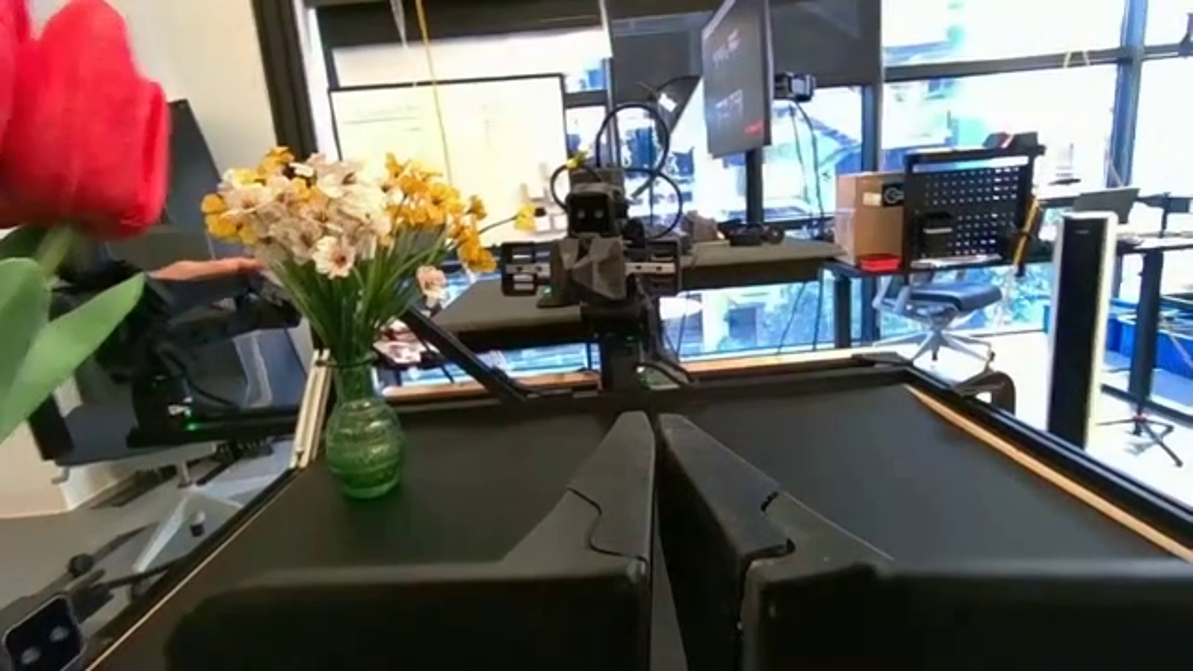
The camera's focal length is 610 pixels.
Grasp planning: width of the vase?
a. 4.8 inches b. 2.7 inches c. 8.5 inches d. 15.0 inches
b.
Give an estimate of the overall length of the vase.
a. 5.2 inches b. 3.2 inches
a.
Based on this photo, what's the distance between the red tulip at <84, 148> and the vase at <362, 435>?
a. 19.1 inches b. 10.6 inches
a.
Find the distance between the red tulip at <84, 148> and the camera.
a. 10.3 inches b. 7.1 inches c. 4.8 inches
c.
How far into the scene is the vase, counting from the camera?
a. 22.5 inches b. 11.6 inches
a.
